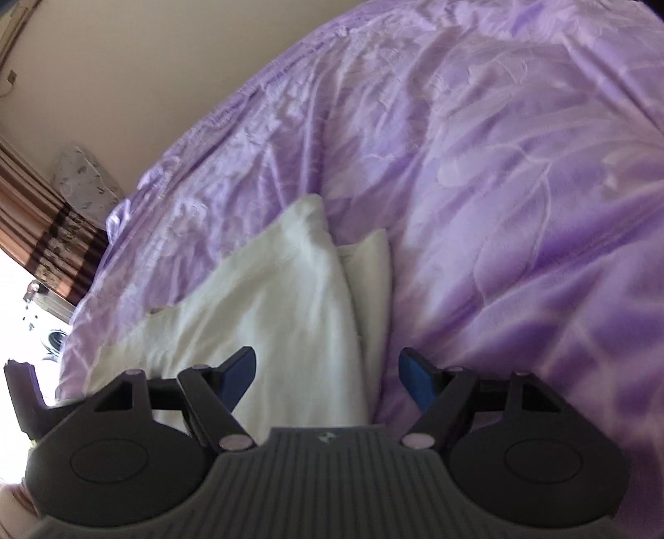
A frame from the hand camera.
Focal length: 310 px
the bedspread seen at (518, 208) distance from lens = 0.12 m
distance from camera to the point at (335, 322) = 0.18 m
the point at (107, 124) compared to the point at (281, 136), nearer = the point at (281, 136)
which nearer the point at (376, 45) or the patterned pillow seen at (83, 181) = the point at (376, 45)
the patterned pillow seen at (83, 181) ↔ the point at (203, 171) distance = 1.61 m
